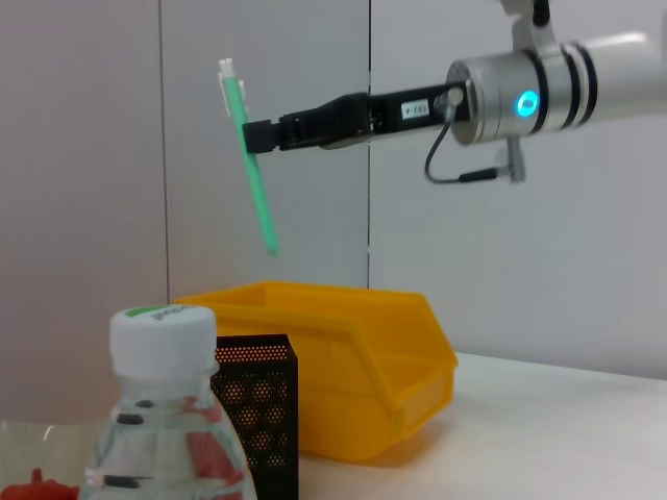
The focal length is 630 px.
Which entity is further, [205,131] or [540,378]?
[540,378]

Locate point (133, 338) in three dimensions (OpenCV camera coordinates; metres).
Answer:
(-0.056, 0.025, 0.185)

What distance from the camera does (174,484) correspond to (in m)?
0.183

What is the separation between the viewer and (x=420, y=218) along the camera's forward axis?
0.890 m

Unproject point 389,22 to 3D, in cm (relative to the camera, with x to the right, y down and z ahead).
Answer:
(8.7, -31.9, 88.3)

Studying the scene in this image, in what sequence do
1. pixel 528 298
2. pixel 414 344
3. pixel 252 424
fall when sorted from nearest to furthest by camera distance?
pixel 252 424 → pixel 414 344 → pixel 528 298

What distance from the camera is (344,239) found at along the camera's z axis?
86.5cm

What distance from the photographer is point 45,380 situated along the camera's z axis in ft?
1.586

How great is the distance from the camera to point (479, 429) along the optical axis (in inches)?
23.11

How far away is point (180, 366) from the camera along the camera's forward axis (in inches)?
7.40

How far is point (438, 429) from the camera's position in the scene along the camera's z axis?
0.587 metres

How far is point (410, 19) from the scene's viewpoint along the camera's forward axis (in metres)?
0.869

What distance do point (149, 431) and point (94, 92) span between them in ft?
1.290

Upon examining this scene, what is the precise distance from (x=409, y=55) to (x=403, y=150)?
0.128 metres

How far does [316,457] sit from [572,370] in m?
0.395

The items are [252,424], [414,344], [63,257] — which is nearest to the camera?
[252,424]

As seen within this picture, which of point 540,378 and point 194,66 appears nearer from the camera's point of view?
point 194,66

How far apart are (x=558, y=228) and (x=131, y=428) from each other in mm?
712

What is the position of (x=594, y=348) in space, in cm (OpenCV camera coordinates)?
(33.3, 11.9, 79.6)

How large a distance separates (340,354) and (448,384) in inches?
5.22

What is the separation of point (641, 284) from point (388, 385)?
446 mm

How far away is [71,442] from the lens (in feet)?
1.418
